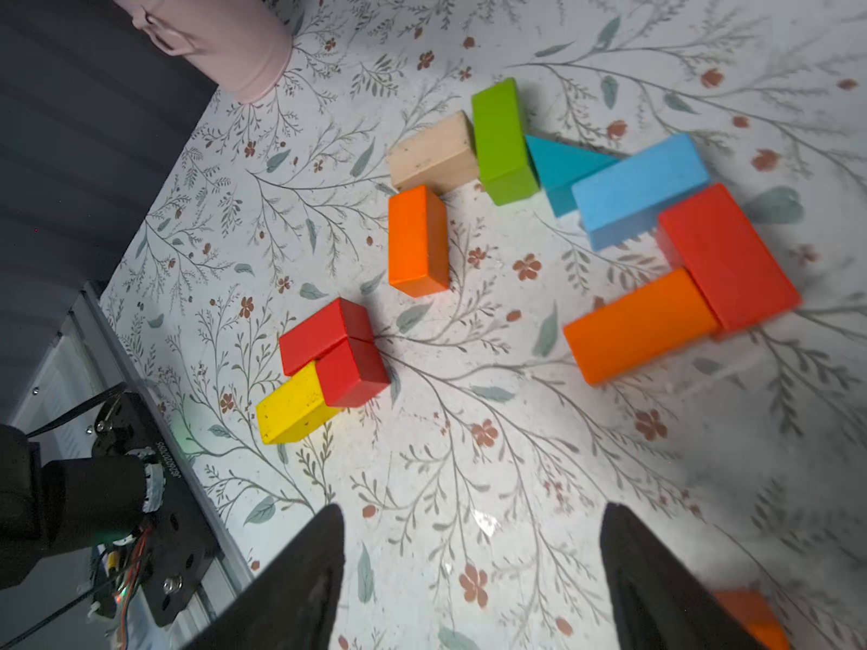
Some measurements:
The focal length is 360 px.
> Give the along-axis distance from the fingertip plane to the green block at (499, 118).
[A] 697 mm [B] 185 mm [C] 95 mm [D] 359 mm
B
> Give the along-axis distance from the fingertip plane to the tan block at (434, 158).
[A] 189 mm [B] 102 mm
A
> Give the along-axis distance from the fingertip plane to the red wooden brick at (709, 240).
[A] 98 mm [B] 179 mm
A
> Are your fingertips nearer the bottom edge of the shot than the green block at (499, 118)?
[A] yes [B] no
A
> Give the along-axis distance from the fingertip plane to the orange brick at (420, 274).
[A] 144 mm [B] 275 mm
A
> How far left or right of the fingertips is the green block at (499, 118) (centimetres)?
right by 1.1 cm
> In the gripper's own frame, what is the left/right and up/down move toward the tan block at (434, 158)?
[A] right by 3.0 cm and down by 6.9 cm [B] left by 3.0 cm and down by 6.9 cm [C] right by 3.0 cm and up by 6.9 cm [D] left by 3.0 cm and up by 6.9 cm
D
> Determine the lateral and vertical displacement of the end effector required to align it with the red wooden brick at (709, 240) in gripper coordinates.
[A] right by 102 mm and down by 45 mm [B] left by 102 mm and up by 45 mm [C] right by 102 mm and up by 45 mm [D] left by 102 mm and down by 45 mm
C
